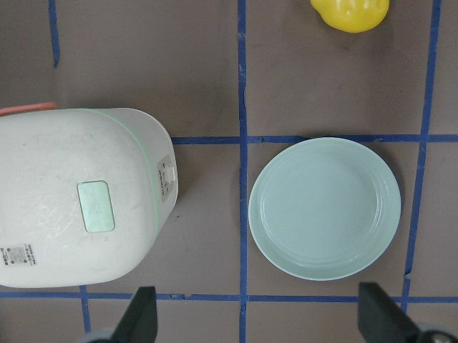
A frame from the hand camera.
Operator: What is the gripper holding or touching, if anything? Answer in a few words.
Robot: Nothing
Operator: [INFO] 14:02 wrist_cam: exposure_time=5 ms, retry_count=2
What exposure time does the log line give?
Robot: The log line gives an exposure time of 5 ms.
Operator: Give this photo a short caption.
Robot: Plate and white container on taped surface
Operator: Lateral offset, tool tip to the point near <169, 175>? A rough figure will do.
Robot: 0.08 meters left
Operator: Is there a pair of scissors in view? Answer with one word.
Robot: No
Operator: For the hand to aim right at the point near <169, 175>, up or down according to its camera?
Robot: Up
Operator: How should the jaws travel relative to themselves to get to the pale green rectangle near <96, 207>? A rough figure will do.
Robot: 0.13 meters left, then 0.02 meters up, then 0.12 meters forward
